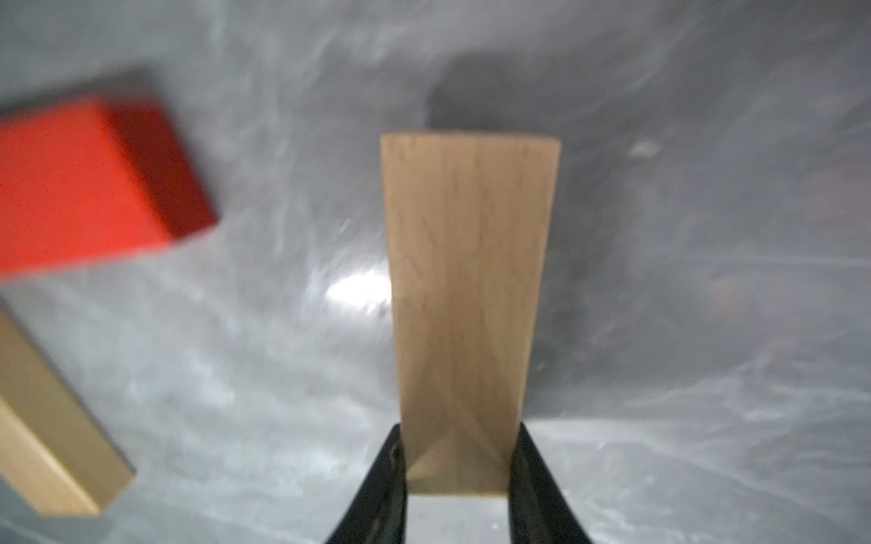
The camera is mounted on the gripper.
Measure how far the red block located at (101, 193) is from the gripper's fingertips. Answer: 0.105 meters, roughly.
